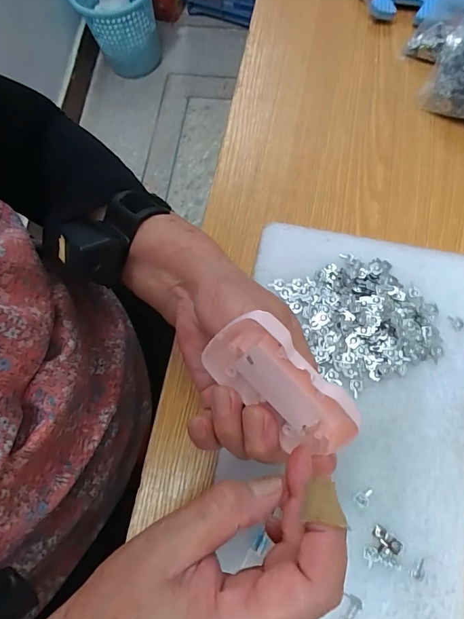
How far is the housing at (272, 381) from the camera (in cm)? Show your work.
Edge pixels: (223, 327), (341, 446)
Physical size ≈ 9.3 cm
Size in pixels = √((341 - 223)² + (446 - 327)²) = 168 px
Focal length ≈ 390 px
Distance from the camera = focal length · physical size / size in pixels = 390 · 9.3 / 168 = 21.6 cm
